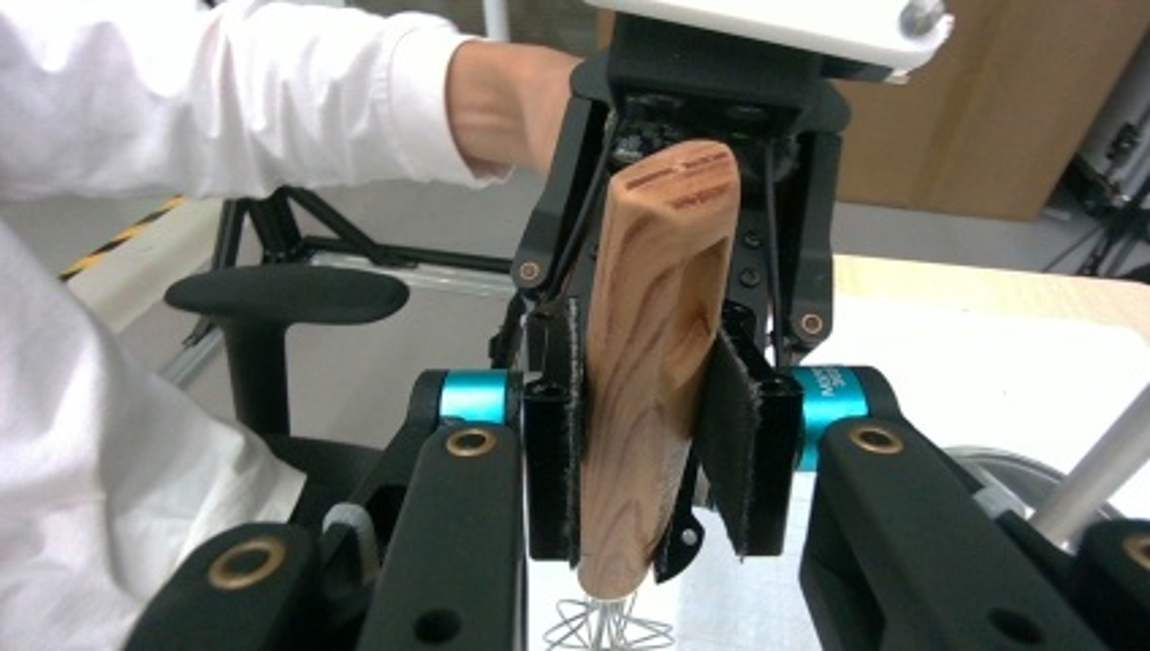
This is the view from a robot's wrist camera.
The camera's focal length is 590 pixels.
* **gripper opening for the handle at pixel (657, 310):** 1.8 cm
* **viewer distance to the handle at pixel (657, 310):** 8.2 cm
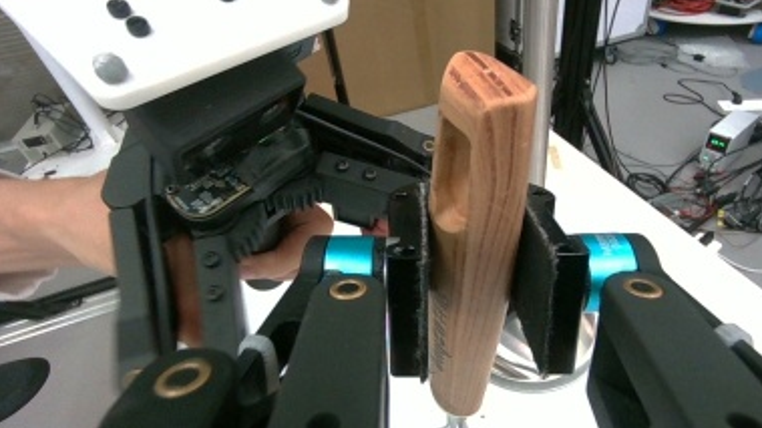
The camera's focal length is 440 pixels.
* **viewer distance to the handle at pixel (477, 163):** 7.6 cm
